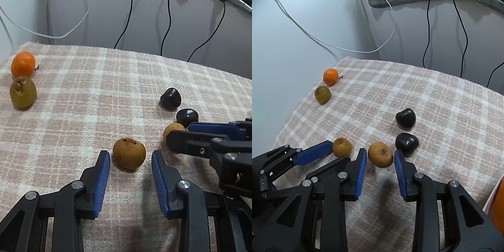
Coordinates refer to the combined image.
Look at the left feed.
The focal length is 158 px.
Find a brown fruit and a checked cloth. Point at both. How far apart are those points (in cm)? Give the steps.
Brown fruit: pixel (129, 153), depth ≈ 11.8 cm
Checked cloth: pixel (83, 103), depth ≈ 16.6 cm
Gap across the image ≈ 6.6 cm
Depth gap = 16.6 - 11.8 = 4.8 cm
Distance = sqrt(gap across the image^2 + depth gap^2) = sqrt(6.6^2 + 4.8^2) = 8.2 cm
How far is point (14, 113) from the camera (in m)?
0.138
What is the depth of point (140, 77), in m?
0.216
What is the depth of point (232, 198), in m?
0.061
